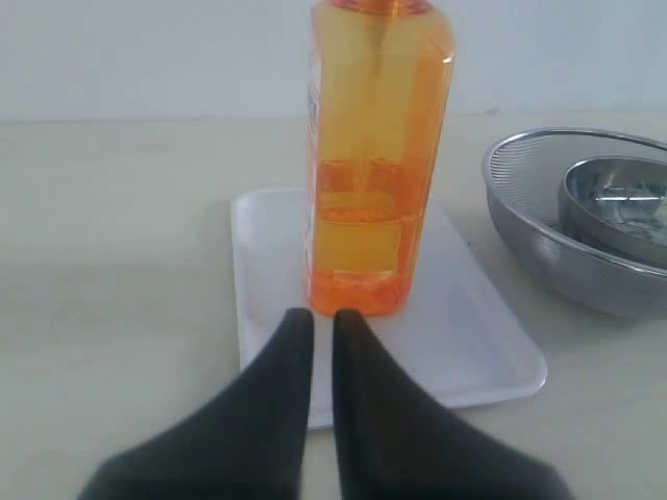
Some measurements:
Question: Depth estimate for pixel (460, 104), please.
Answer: 27.1 in.

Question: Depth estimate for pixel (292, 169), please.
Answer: 21.9 in.

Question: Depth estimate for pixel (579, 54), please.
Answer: 26.2 in.

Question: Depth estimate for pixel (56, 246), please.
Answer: 16.9 in.

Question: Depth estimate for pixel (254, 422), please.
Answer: 2.7 in.

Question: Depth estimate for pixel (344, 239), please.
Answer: 13.2 in.

